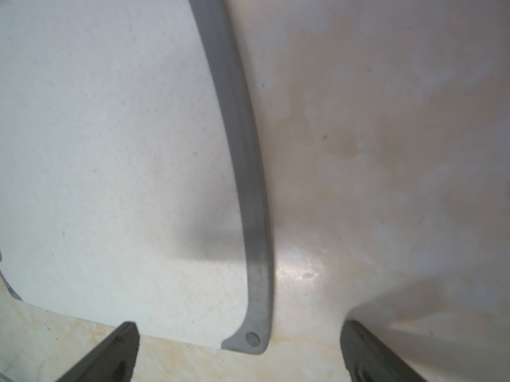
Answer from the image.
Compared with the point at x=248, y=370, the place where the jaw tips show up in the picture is higher.
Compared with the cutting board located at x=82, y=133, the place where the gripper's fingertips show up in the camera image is lower.
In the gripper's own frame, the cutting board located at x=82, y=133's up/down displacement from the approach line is 2.5 inches up.
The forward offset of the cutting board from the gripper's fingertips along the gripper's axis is 2.5 inches.
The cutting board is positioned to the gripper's left.
